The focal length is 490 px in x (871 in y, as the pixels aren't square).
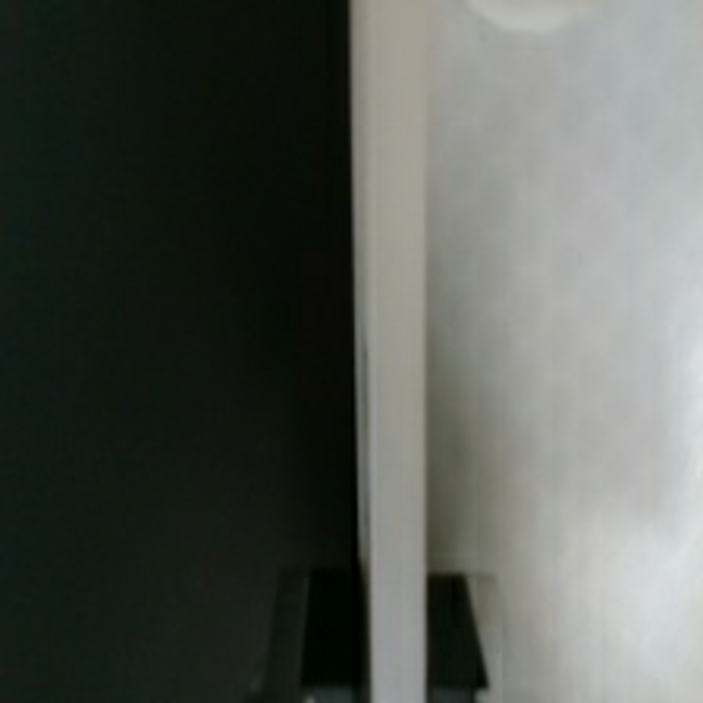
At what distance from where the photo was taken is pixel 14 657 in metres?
0.112

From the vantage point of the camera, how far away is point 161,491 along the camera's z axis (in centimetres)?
11.0

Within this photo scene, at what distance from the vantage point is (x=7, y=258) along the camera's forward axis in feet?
0.335

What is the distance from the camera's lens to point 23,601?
0.362 feet
